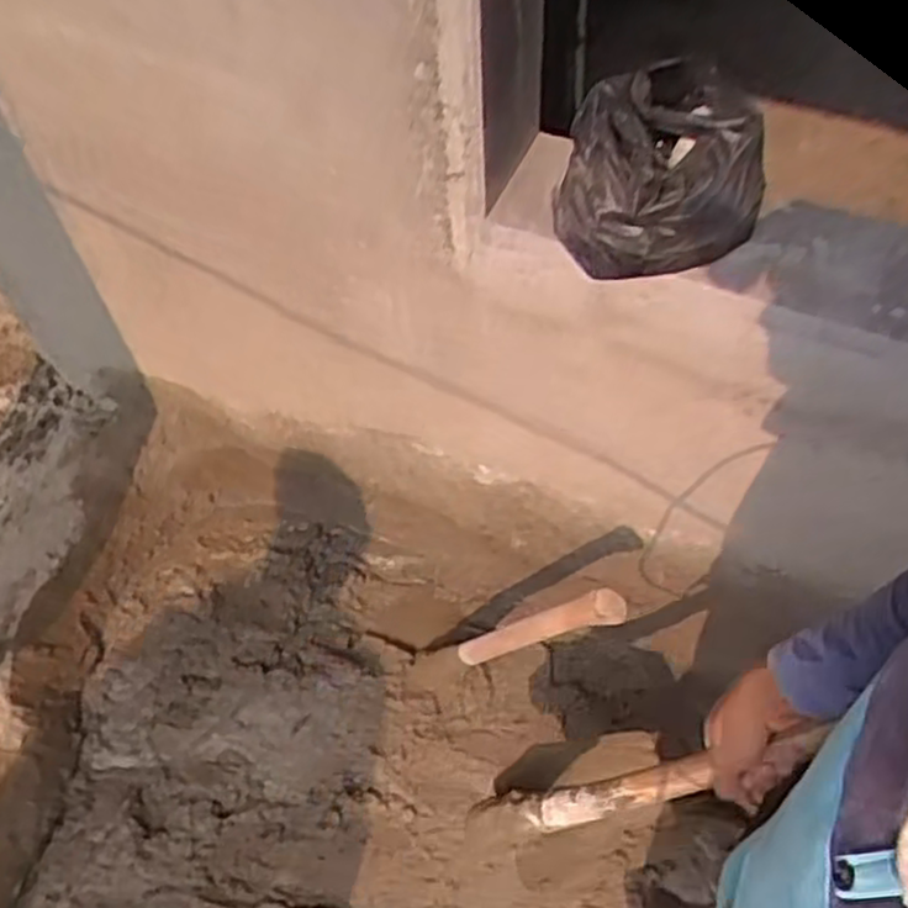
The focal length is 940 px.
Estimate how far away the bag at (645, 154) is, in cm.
85.8
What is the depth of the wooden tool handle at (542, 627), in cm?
115.3
